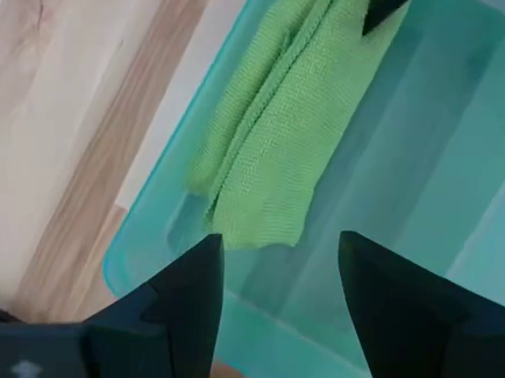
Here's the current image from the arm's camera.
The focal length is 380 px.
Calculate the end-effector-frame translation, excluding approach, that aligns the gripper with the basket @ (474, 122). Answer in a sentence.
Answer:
The in-plane displacement between the gripper axis and the basket @ (474, 122) amounts to 13.0 cm to the right and 1.3 cm up.
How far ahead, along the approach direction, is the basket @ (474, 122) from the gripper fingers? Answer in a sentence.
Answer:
Along the gripper's pointing direction, the basket @ (474, 122) lies ahead of the fingertips by 13.1 cm.
